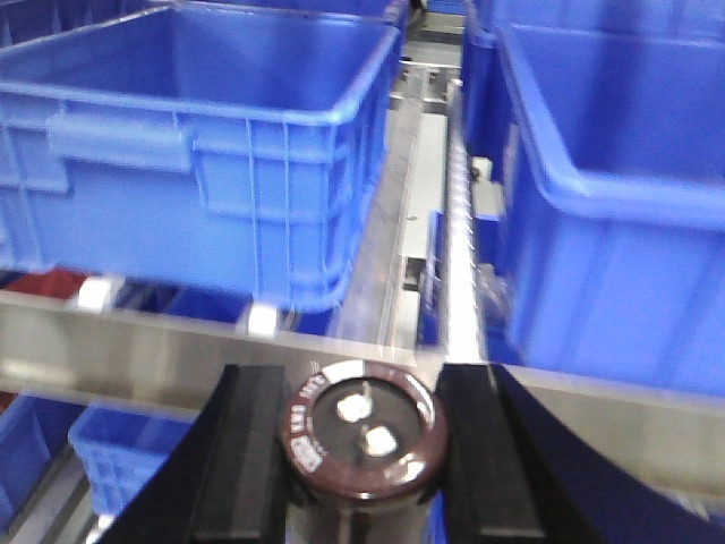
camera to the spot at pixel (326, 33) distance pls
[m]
0.723 m.
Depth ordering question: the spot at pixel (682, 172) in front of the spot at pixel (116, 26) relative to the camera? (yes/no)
No.
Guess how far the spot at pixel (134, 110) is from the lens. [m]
0.383 m.
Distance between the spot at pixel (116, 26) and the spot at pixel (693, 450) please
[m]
0.670 m.
